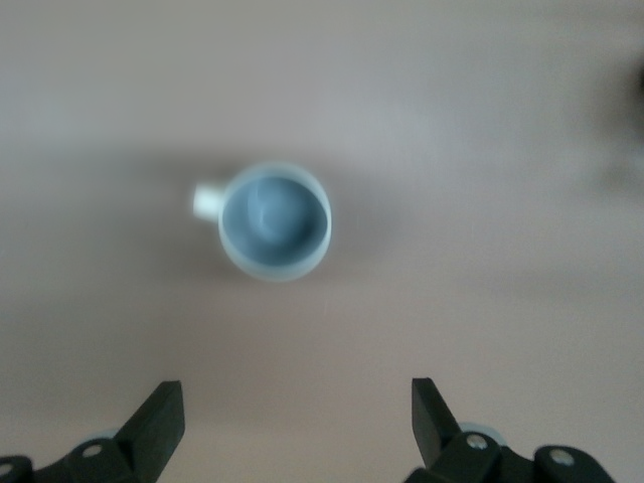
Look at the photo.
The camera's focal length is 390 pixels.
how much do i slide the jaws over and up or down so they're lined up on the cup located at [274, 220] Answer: left by 3.5 centimetres, up by 5.7 centimetres
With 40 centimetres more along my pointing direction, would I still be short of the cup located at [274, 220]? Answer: no
